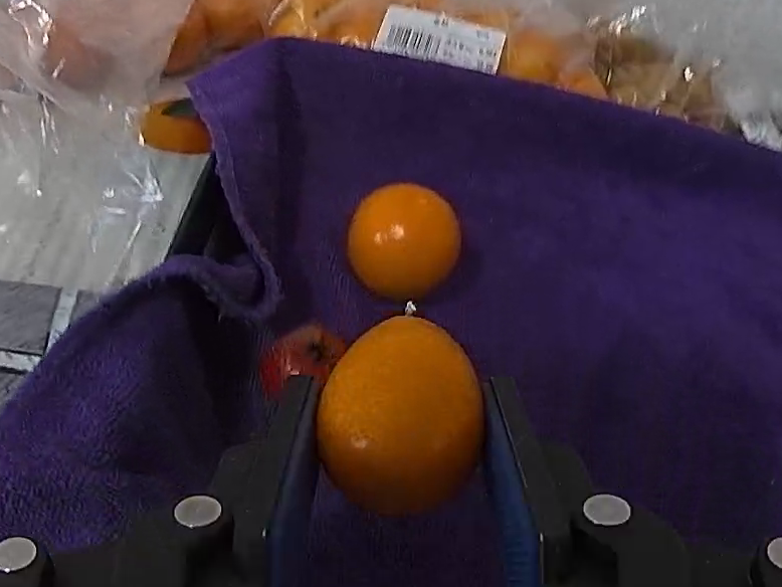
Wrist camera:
Is the purple towel @ <640, 266> on the right-hand or left-hand side of the smooth orange fruit @ <400, 230> in this picture?
right
Would a robot that picked up the purple towel @ <640, 266> and carried it to the small red fruit @ <306, 353> need to move it farther from the camera or closer to the camera?
closer
The small red fruit @ <306, 353> is the target. Which way does the purple towel @ <640, 266> have to move in the image to reach it, right or left?
left
